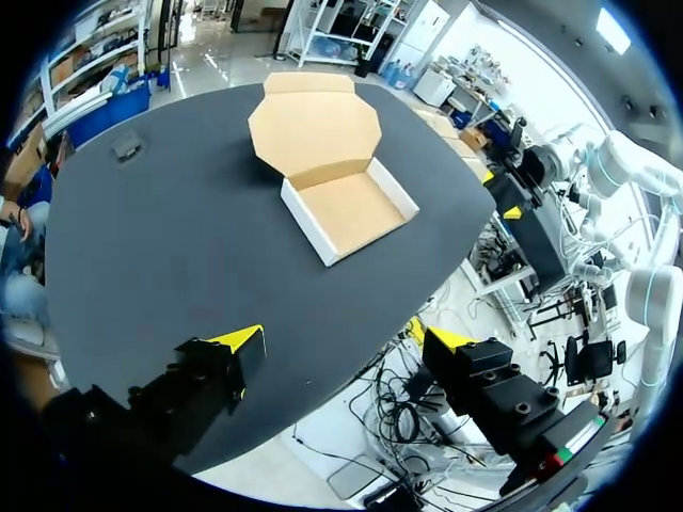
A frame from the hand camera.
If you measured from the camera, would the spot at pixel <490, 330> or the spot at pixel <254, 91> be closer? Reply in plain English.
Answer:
Should be the spot at pixel <254, 91>.
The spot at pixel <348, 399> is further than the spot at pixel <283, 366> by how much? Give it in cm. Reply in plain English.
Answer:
It's 56.8 cm farther away.
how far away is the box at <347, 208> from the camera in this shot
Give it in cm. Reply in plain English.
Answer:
Looks like 38.0 cm.
